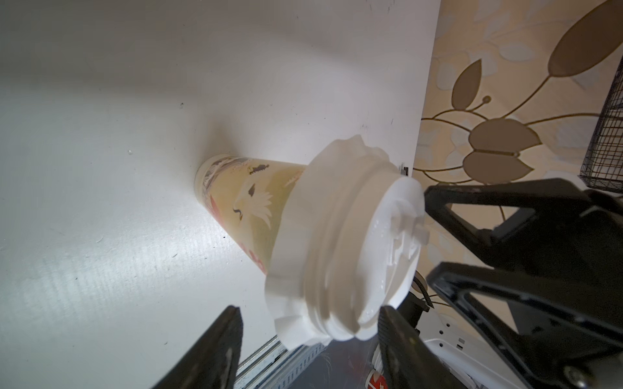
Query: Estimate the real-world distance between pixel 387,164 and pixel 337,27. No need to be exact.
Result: 265 mm.
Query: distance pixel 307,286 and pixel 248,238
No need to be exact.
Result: 53 mm.
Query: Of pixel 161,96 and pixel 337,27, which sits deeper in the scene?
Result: Pixel 337,27.
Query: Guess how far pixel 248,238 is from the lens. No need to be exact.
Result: 130 mm.
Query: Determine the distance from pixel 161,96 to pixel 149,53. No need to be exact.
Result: 28 mm.
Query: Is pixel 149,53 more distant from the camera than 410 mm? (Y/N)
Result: N.
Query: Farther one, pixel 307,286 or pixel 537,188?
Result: Pixel 537,188.
